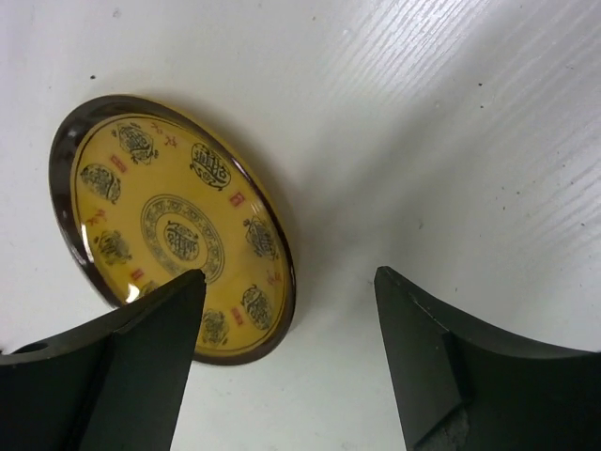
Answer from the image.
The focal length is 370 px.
What is the forward (approach-axis) distance from the jaw tips to the yellow plate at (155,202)?
a: 0.5 cm b: 1.1 cm c: 5.0 cm d: 2.4 cm
c
How far must the arm move sideways so the gripper is aligned with the yellow plate?
a: left by 6.9 cm b: right by 6.9 cm
a
